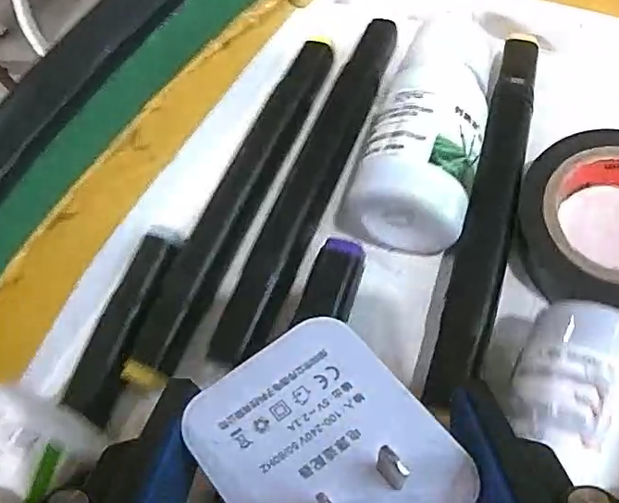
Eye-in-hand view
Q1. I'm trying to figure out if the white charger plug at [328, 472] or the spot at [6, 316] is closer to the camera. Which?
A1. The white charger plug at [328, 472].

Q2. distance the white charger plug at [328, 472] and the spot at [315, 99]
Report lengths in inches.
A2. Approx. 6 inches.

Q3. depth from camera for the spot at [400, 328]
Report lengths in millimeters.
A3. Approx. 159 millimeters.

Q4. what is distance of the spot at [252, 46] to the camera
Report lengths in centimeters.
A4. Approx. 21 centimeters.

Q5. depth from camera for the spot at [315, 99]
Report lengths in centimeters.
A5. Approx. 20 centimeters.

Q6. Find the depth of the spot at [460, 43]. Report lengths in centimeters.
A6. Approx. 17 centimeters.

